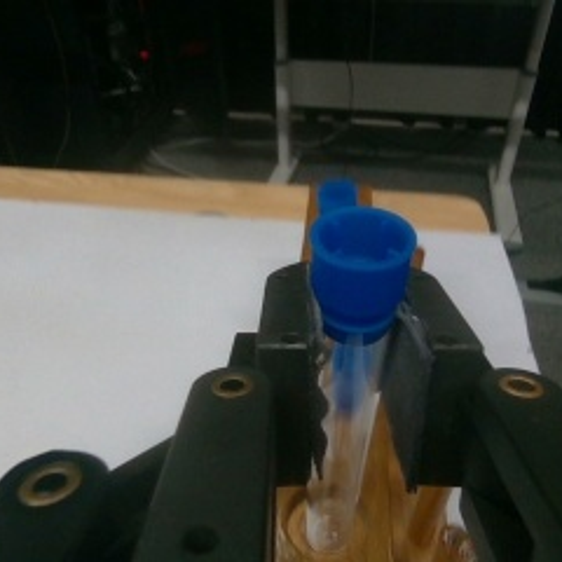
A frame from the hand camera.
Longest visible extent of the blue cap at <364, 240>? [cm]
2.1 cm
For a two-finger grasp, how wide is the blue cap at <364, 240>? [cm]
1.5 cm
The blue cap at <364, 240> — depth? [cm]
8.6 cm
